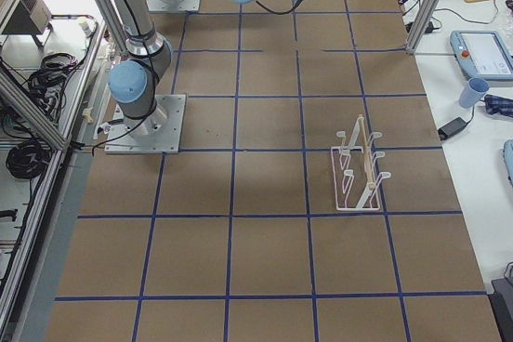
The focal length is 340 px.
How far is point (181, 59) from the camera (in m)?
1.40
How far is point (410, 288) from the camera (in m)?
0.95
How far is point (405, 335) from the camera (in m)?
0.90
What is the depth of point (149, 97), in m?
1.08
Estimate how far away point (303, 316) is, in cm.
91.9
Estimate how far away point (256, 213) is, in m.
1.07
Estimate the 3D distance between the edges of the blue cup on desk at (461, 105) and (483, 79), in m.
0.13
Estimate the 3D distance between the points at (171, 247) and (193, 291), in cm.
14.6
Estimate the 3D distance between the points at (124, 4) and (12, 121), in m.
1.56
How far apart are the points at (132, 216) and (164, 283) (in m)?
0.24
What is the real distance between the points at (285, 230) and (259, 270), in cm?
14.2
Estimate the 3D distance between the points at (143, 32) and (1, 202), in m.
1.43
